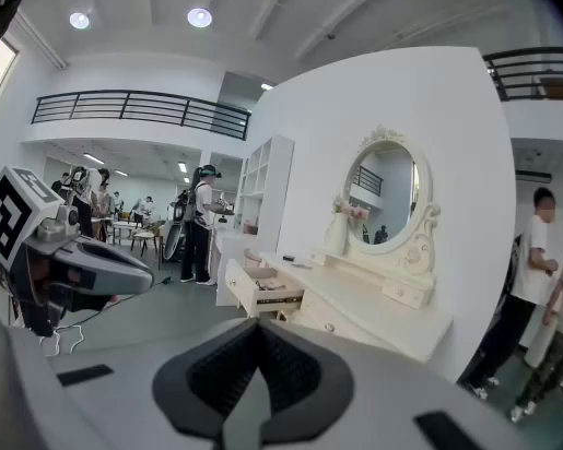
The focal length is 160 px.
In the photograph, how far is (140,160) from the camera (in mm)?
3300

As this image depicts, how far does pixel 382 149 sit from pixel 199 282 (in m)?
2.40

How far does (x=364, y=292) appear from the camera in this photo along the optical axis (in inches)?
24.80

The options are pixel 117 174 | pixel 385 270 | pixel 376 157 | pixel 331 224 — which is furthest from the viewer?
pixel 117 174

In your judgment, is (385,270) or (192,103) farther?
(192,103)

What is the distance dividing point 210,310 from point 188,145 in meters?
3.48

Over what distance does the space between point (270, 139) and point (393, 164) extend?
1.31 m

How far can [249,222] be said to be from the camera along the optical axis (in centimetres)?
216.5

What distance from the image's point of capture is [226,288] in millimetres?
1566

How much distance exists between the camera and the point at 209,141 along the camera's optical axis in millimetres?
3405

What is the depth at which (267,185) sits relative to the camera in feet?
5.55

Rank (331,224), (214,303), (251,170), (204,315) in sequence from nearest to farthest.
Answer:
(331,224)
(204,315)
(214,303)
(251,170)

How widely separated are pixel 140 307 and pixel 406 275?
6.790ft

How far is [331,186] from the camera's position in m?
1.20

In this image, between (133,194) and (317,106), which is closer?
(317,106)

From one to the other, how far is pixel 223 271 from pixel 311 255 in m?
0.94

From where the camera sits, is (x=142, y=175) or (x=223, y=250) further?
(x=142, y=175)

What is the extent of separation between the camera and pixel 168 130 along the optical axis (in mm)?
2945

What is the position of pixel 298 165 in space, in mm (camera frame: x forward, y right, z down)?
(1645, 182, -605)

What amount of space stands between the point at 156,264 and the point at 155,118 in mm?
3280

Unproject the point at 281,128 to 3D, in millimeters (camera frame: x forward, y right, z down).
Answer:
(2149, 22, -1347)

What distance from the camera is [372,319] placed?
0.41 meters

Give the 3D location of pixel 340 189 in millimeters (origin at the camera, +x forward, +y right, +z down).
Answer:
(1083, 396, -240)
